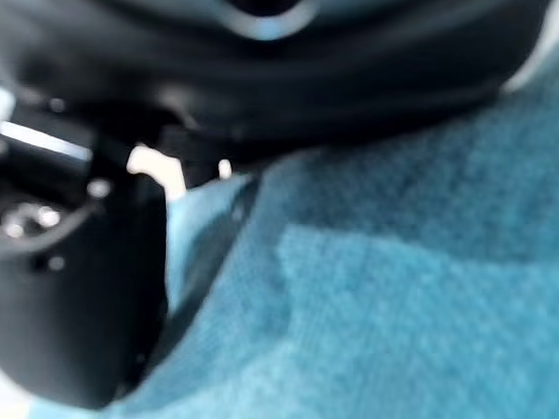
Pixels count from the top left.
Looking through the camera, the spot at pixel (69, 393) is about nine centimetres away.
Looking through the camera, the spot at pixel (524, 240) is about six centimetres away.
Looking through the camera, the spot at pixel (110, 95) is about six centimetres away.
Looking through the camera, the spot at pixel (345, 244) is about eight centimetres away.
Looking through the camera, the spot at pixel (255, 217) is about nine centimetres away.
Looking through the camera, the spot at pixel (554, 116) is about seven centimetres away.
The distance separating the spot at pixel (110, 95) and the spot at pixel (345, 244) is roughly six centimetres.
